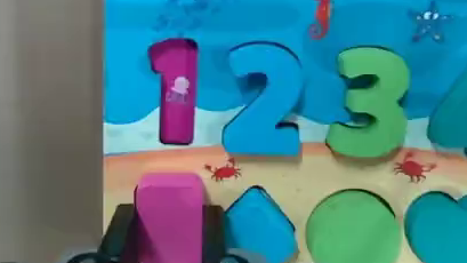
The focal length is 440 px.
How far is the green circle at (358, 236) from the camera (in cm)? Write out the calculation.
Real size ≈ 3.9 cm
Endpoints: (313, 210), (395, 259)
Apparent size = √((395 - 313)² + (259 - 210)²) = 96 px
Depth = focal length × real size / apparent size = 440 × 3.9 / 96 = 17.9 cm
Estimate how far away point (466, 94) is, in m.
0.16
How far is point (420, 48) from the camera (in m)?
0.17
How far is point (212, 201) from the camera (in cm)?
17.5
